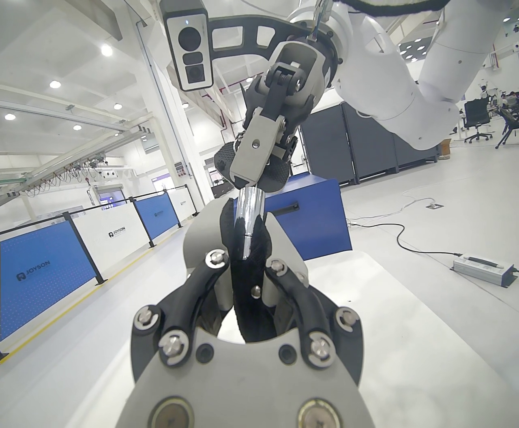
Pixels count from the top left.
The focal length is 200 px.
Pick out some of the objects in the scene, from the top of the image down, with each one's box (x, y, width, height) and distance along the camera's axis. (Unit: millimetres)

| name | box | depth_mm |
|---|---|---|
| dark gray cabinet | [301, 103, 138, 81] | 3824 |
| cardboard box | [440, 139, 11, 17] | 3770 |
| white barrier panel | [167, 188, 29, 33] | 6221 |
| blue barrier panel | [135, 193, 44, 47] | 4956 |
| white barrier panel | [74, 203, 74, 69] | 3481 |

